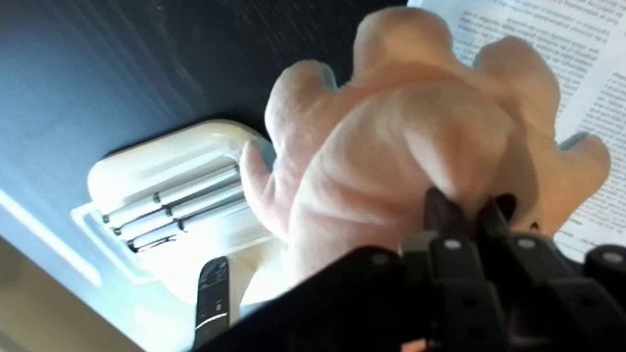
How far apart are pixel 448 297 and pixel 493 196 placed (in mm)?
67

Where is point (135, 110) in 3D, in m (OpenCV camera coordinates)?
(-0.130, -0.049, 0.404)

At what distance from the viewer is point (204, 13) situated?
0.34 metres

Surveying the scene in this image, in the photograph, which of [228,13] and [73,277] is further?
[73,277]

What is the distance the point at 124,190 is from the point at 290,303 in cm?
35.2

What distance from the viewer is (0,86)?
42.2cm

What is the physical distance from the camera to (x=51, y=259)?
0.54 meters

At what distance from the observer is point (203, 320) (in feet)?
1.35

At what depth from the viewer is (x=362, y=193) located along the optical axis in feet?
0.55

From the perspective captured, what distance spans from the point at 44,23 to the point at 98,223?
0.16 m

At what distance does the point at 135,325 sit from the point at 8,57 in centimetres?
30.3

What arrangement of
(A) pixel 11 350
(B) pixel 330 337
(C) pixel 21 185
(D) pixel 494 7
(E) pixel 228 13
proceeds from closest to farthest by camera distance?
1. (B) pixel 330 337
2. (D) pixel 494 7
3. (E) pixel 228 13
4. (C) pixel 21 185
5. (A) pixel 11 350

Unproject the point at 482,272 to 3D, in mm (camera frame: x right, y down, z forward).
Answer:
(37, 21, 113)

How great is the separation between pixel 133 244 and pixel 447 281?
386 millimetres

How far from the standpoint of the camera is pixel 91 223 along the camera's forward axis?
0.45 metres

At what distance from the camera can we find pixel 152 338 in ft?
1.92

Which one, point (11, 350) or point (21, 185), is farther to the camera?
point (11, 350)

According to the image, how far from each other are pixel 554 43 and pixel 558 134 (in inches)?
2.46

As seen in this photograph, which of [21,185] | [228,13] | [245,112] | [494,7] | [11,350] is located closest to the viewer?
[494,7]

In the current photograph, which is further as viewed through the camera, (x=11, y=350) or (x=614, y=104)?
(x=11, y=350)

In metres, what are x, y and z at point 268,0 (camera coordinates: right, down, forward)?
(-0.026, -0.108, 0.326)

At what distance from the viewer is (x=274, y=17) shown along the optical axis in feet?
1.09

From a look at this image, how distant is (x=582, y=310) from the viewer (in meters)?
0.09
